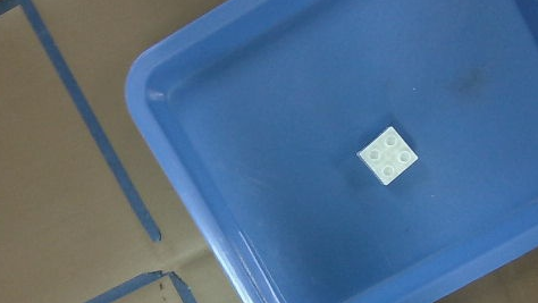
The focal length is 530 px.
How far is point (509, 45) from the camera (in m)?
0.404
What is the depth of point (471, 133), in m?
0.412
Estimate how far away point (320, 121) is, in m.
0.413
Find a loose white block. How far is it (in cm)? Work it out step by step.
Location: (386, 156)
Opposite edges: (374, 140), (402, 173)
Size in pixels = sqrt((402 - 374)^2 + (173 - 140)^2) = 43 px
Physical size: about 3.3 cm
Depth = focal length * physical size / size in pixels = 530 * 3.3 / 43 = 40.7 cm
